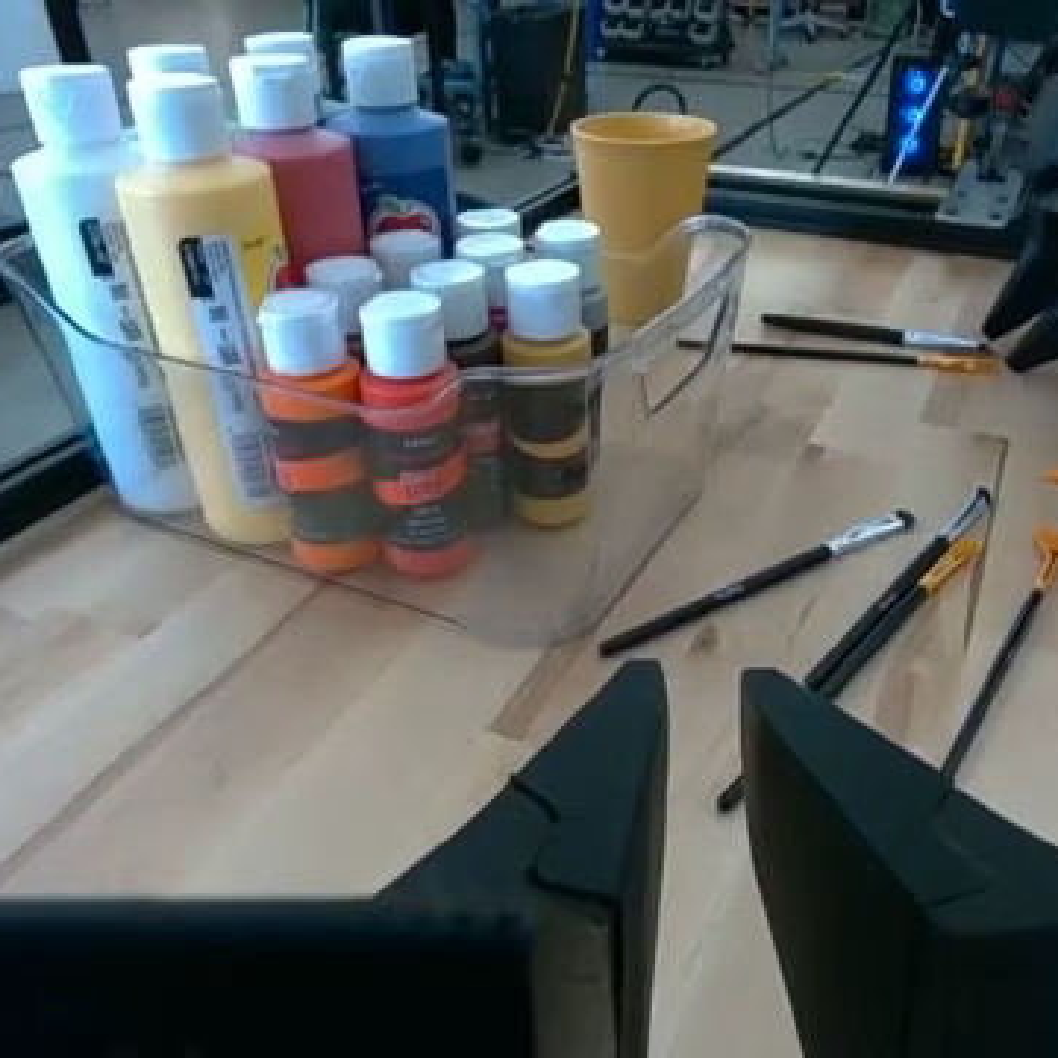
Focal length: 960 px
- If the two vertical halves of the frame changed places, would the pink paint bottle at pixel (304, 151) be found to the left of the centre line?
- no
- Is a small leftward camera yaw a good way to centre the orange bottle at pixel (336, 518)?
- yes
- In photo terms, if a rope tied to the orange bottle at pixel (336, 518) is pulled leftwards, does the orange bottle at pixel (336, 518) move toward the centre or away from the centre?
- away from the centre
